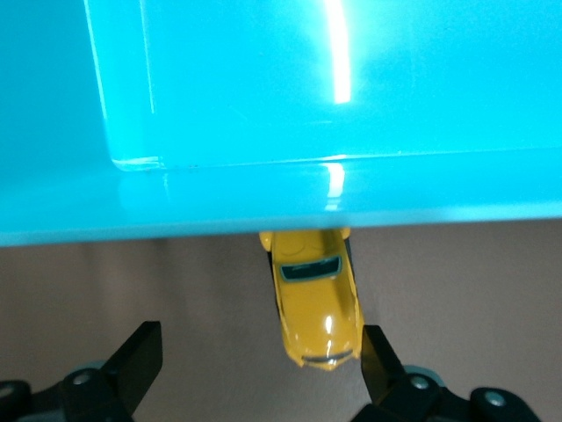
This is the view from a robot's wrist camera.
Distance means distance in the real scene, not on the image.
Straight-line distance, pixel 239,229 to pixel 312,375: 6.2 inches.
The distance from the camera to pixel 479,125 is 7.1 inches.
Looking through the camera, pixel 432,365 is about 8.4 inches away.
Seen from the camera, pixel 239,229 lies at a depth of 3.9 inches.
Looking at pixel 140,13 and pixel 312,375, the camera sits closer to pixel 140,13.
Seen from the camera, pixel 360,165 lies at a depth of 6.7 inches.
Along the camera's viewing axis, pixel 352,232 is 7.7 inches out.
